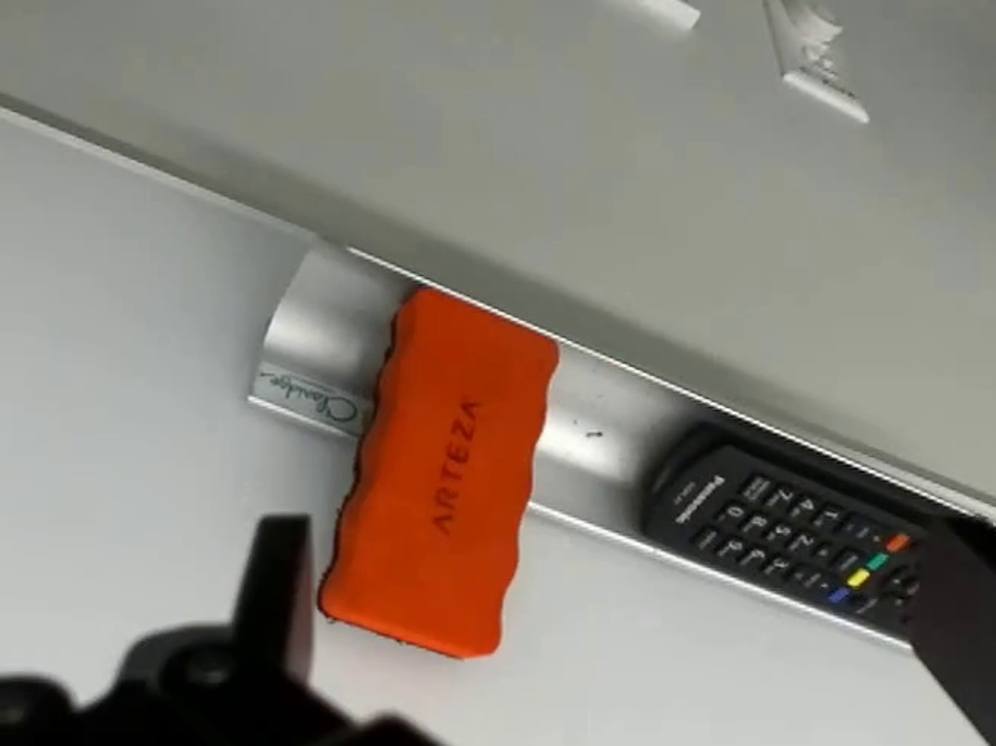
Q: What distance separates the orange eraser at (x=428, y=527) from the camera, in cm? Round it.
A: Roughly 34 centimetres from the viewpoint.
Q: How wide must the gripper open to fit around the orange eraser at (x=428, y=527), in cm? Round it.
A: The orange eraser at (x=428, y=527): about 6 centimetres.
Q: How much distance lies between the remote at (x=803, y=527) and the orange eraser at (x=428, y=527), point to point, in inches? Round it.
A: Around 6 inches.
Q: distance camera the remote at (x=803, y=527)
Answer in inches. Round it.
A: Close to 16 inches.
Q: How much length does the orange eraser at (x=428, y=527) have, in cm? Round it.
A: around 11 centimetres
